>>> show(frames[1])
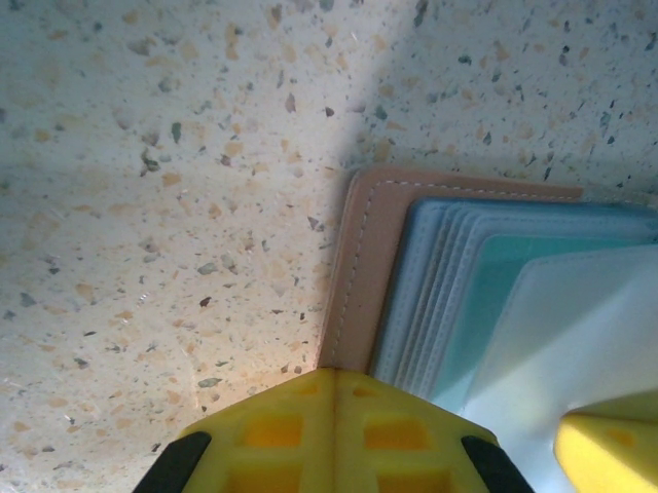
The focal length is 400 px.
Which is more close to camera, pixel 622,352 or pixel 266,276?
Pretty sure it's pixel 266,276.
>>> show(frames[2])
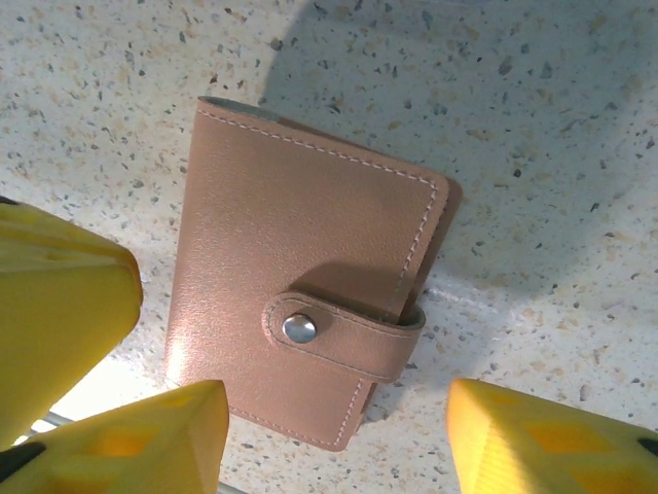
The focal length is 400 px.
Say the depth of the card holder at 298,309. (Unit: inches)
Estimated at 4.5 inches.
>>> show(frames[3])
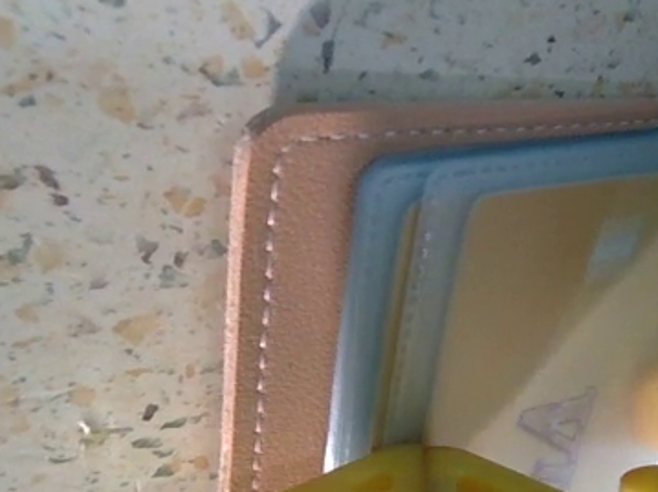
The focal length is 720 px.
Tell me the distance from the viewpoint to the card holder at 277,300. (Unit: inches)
3.2 inches.
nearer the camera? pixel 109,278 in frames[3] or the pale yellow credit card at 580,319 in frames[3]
Closer: pixel 109,278 in frames[3]
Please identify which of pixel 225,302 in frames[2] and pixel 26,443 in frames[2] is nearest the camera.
Going with pixel 26,443 in frames[2].
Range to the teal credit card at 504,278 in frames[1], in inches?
The camera is 3.3 inches from the teal credit card at 504,278 in frames[1].
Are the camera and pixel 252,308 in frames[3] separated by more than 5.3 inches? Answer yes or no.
No
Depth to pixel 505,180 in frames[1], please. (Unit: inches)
About 3.5 inches from the camera.
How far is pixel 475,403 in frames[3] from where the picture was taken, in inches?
Pixel 475,403 in frames[3] sits about 3.8 inches away.
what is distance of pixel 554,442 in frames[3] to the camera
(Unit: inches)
Maybe 4.2 inches.
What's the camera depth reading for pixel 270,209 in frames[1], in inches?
It's about 2.9 inches away.
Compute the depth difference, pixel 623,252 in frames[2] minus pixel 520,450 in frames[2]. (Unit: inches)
1.9 inches farther.
